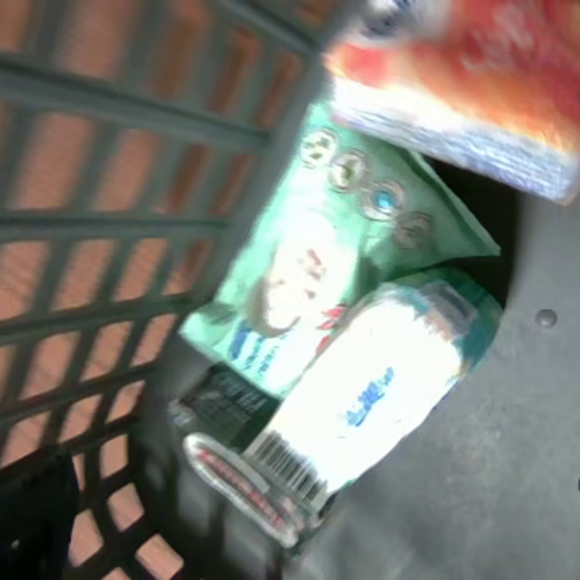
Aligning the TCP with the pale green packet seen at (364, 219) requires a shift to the right.
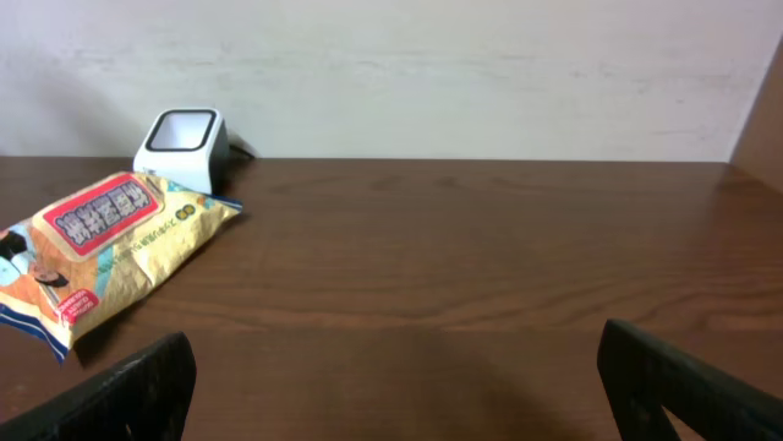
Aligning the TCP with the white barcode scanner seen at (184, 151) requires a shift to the left.
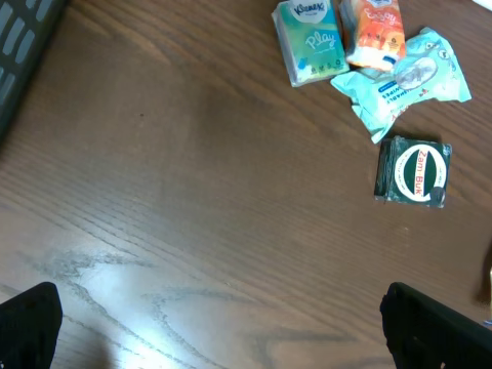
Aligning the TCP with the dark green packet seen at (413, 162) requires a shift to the right.
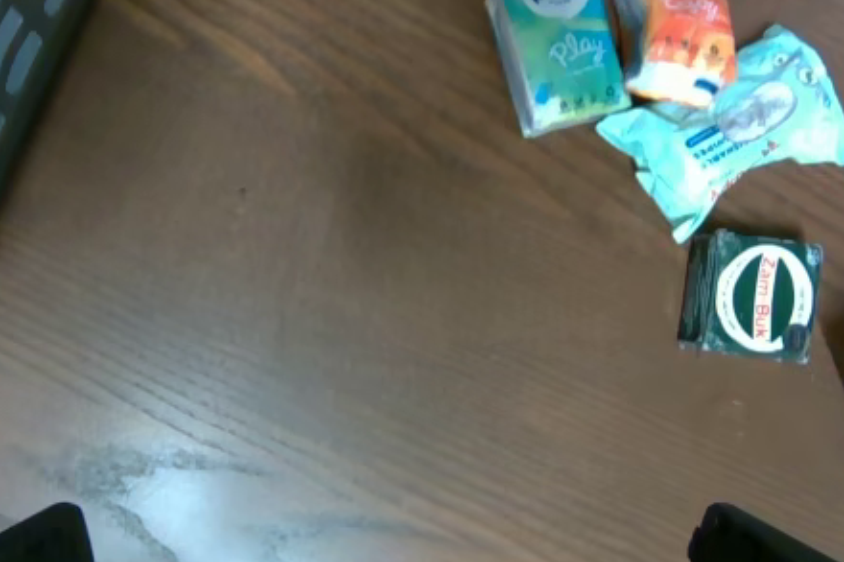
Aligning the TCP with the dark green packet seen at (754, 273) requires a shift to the right.
